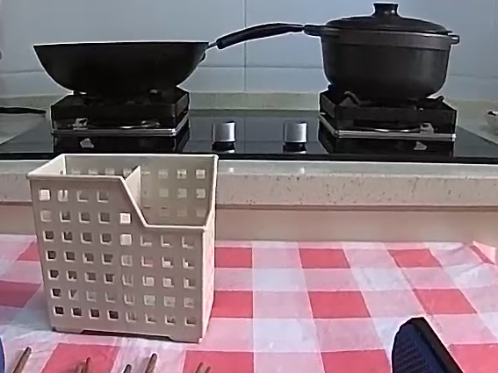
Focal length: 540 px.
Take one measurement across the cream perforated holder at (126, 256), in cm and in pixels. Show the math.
Actual size ≈ 15.9 cm
Edge pixels: (122, 160), (122, 335)
Size in the image = 335 - 160 = 175 px
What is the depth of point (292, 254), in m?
0.639
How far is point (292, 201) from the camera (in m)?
0.644
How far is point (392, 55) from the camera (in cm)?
79.2
